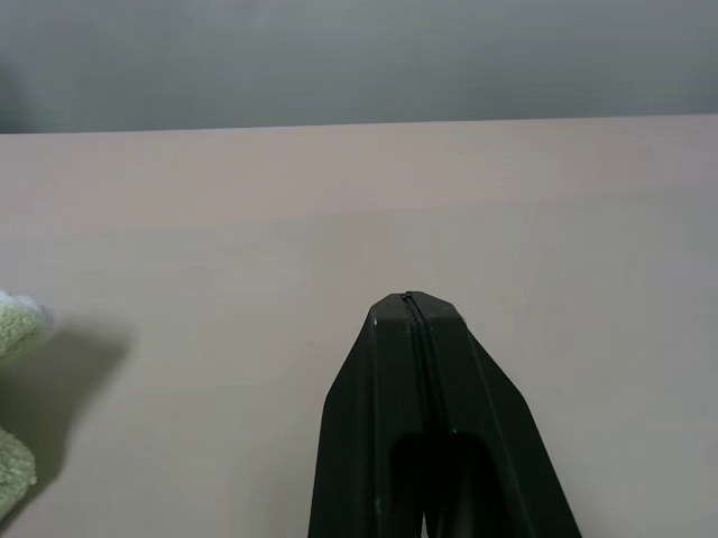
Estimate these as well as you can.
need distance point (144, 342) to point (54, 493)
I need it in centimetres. 6.9 centimetres
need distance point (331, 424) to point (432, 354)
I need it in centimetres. 1.9 centimetres
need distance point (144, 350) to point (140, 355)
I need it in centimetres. 0.4 centimetres
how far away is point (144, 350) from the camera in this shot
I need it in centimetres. 19.3 centimetres
